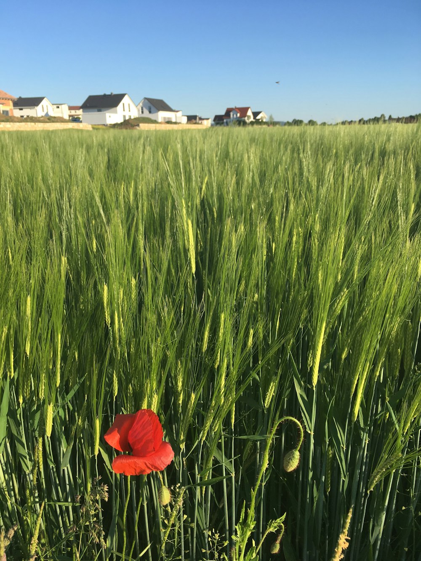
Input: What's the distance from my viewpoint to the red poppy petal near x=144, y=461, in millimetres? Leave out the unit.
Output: 533
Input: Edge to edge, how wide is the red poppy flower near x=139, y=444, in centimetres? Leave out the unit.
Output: 6.8
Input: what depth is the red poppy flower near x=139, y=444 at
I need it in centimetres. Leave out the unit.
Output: 53.3
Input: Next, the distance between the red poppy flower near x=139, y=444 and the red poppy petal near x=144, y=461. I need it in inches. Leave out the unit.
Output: 0.8
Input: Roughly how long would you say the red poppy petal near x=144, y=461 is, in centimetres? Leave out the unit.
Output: 6.5
